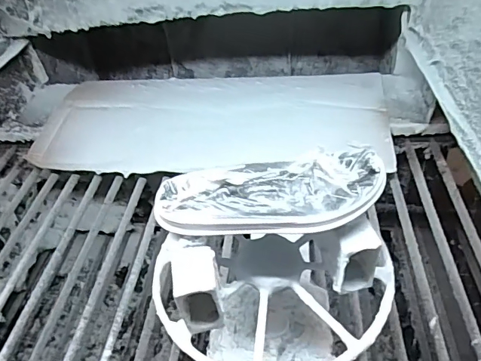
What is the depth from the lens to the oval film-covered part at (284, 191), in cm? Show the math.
Opposite edges: (155, 219), (386, 179)
True span parallel to the image plane: about 23.6 cm
Span in pixels = sqrt((386 - 155)^2 + (219 - 179)^2) = 234 px
Focal length: about 420 px
Depth = focal length * true span / span in pixels = 420 * 23.6 / 234 = 42.4 cm
